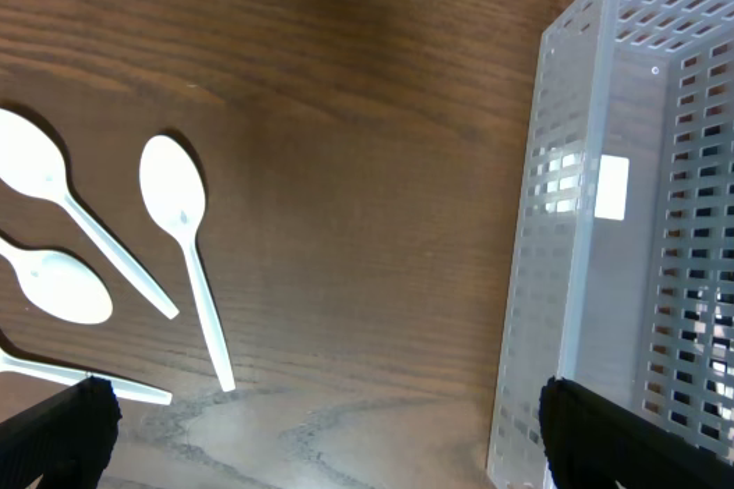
The approach depth from the fingertips to the white plastic spoon near [21, 153] is about 20.4 centimetres.
The lateral shift required before the jaws line up with the white plastic spoon near [21, 153] is 18.8 centimetres to the left.
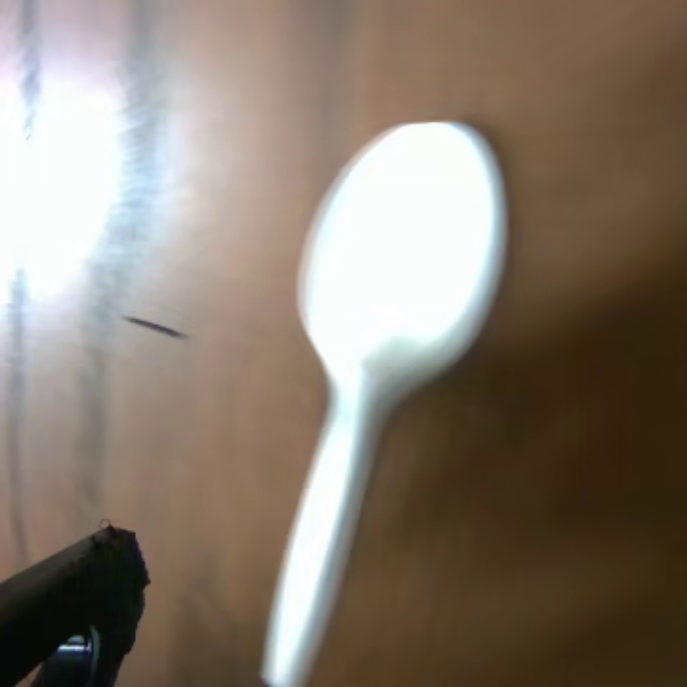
The approach depth from the fingertips to the white plastic spoon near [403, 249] is about 7.0 centimetres.
The lateral shift required before the jaws line up with the white plastic spoon is 0.2 centimetres to the left.
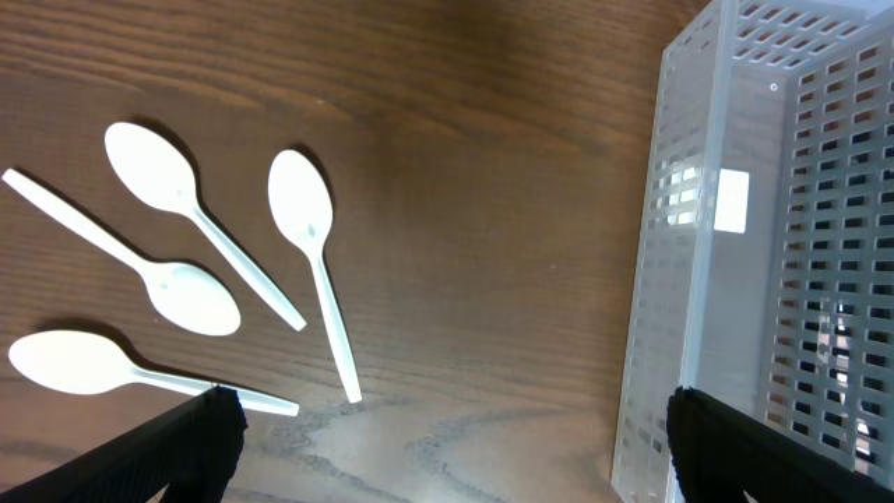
The approach depth from the fingertips to the white plastic spoon near [150, 165] is about 20.9 centimetres.
The lateral shift required before the jaws line up with the white plastic spoon near [150, 165] is 19.0 centimetres to the left.
